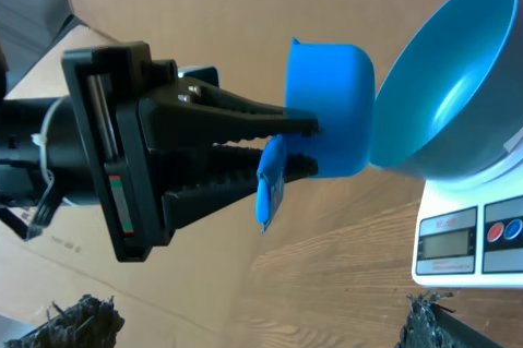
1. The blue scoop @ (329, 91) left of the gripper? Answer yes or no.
no
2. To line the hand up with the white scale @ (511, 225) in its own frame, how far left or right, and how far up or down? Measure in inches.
right by 7.0 inches, then down by 2.3 inches
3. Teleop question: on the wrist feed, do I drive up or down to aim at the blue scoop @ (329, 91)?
up
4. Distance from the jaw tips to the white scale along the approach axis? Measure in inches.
approximately 5.8 inches
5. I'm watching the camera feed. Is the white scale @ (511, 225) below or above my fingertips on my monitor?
above
